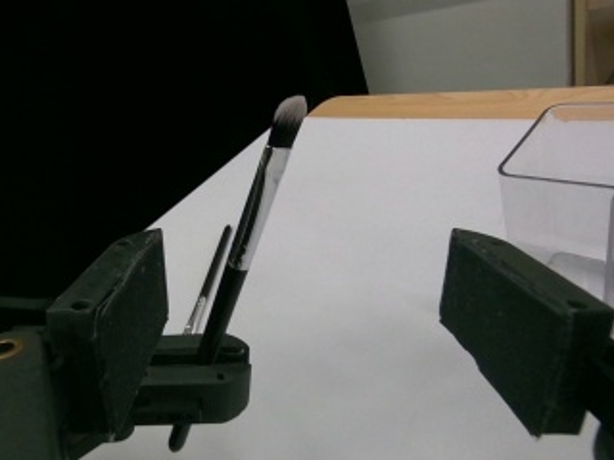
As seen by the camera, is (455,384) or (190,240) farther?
(190,240)

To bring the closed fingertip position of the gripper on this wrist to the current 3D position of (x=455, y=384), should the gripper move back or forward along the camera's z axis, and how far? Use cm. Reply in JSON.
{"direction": "forward", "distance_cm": 11.8}

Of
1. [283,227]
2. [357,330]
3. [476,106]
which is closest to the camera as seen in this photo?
[357,330]

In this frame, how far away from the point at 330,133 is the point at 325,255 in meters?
0.226

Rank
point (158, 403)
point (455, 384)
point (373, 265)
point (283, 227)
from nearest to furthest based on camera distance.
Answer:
1. point (158, 403)
2. point (455, 384)
3. point (373, 265)
4. point (283, 227)

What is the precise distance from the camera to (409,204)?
363 millimetres

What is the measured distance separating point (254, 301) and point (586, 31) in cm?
137.0

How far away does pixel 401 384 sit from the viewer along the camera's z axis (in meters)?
0.240

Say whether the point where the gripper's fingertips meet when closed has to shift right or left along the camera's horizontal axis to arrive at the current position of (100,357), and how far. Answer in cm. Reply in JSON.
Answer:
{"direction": "left", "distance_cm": 3.2}

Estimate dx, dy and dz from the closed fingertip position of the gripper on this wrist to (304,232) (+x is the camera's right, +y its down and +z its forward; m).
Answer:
(-0.001, -0.006, 0.270)

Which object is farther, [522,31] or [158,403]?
[522,31]

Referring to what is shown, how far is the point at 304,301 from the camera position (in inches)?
12.43

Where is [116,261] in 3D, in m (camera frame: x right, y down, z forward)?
(-0.039, 0.007, 0.082)

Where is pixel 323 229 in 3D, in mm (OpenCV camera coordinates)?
(14, -1, 378)

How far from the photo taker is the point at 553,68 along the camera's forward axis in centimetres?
133.4

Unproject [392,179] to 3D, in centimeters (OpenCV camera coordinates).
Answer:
(7.9, -4.8, 40.1)

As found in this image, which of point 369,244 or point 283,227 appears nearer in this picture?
point 369,244

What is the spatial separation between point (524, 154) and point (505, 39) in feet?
4.515

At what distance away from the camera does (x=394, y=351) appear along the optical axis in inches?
10.16

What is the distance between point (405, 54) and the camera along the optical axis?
62.29 inches

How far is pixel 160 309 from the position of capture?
96 mm

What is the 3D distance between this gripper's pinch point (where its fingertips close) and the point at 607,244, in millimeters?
141

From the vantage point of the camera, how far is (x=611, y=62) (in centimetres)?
145.7

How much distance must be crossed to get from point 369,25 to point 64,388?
5.726 feet

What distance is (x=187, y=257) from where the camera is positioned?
0.419m

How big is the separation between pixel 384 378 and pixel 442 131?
279 mm

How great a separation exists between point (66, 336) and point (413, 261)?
271mm
